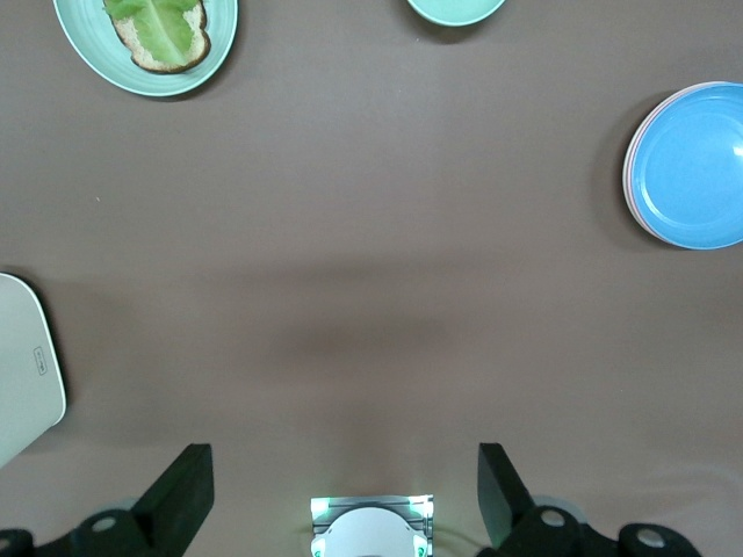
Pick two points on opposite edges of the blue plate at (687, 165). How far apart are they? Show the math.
True span ≈ 18.7 cm
Edge pixels: (686, 95), (686, 246)
Span in the image = 246 - 95 = 151 px
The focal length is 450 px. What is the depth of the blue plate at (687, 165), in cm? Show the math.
Distance = focal length × true span / span in the image = 450 × 18.7 / 151 = 55.7 cm
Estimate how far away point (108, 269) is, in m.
0.595
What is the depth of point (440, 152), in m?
0.565
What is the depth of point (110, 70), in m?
0.514
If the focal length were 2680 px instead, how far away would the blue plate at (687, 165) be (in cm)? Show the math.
Distance = focal length × true span / span in the image = 2680 × 18.7 / 151 = 331.9 cm
